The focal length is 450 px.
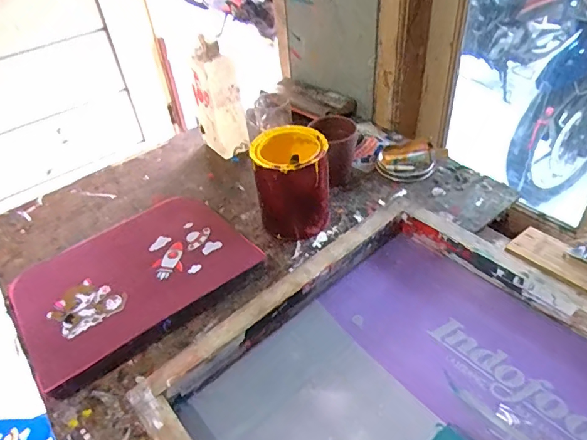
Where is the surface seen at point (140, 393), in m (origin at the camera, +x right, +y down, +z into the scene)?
(-0.155, 0.176, 0.457)

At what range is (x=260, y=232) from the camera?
714 millimetres

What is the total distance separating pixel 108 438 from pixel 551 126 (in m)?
1.486

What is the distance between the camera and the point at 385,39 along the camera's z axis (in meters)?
0.802

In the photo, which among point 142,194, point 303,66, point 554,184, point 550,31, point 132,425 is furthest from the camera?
point 550,31

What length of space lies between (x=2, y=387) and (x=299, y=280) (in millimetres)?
1235

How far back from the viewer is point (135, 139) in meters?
1.758

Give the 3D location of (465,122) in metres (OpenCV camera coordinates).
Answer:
(0.830, -0.472, 2.181)

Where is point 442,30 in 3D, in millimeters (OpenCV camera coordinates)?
(259, -330, 785)

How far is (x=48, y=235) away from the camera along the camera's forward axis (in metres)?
0.730

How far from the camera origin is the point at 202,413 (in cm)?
47.9

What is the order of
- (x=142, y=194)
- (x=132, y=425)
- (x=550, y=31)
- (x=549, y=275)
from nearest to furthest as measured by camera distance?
1. (x=132, y=425)
2. (x=549, y=275)
3. (x=142, y=194)
4. (x=550, y=31)

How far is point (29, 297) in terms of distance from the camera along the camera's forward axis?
61.8 centimetres

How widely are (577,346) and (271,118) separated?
2.099ft

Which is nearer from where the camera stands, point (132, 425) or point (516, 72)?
point (132, 425)

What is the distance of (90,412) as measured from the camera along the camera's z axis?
0.506 m

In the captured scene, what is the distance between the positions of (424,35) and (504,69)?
1.462 meters

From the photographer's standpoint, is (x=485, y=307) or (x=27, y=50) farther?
(x=27, y=50)

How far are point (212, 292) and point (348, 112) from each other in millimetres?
490

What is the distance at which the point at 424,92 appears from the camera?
0.875 meters

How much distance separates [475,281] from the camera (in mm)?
627

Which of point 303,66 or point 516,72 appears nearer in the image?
point 303,66

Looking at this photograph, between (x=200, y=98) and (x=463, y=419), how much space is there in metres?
0.653
